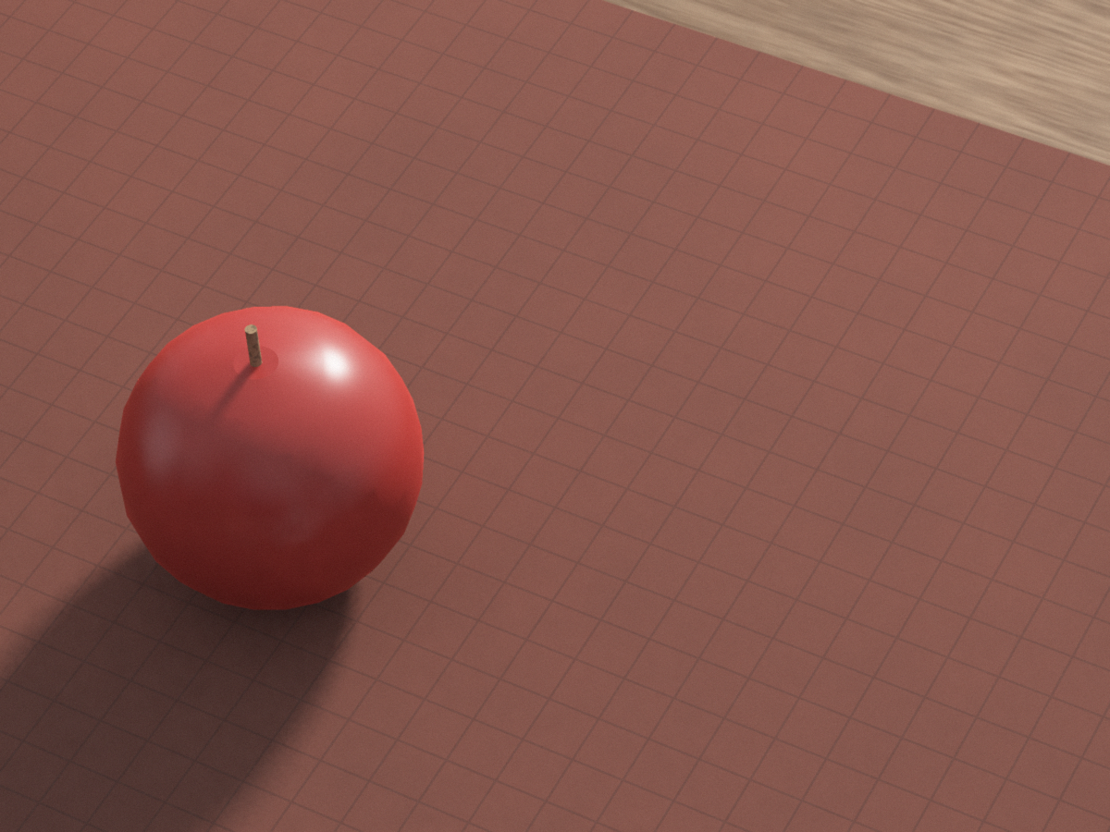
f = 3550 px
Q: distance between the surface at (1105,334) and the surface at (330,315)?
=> 17.8 cm.
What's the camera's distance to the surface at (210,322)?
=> 74.7 cm.
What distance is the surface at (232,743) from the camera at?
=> 74.2 cm.
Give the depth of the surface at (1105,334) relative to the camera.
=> 80.8 cm.
